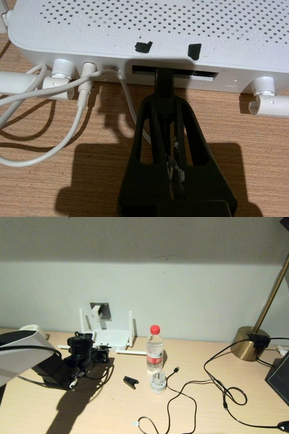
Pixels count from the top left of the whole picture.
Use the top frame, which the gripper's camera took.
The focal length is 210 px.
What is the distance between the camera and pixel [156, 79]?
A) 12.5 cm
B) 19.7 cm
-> A
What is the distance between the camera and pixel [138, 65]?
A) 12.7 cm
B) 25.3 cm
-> A
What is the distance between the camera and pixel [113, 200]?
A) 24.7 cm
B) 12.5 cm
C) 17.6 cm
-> B
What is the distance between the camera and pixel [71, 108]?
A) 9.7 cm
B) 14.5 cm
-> B
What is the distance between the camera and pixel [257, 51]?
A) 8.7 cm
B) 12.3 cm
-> B
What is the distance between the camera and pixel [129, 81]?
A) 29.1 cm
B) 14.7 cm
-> B
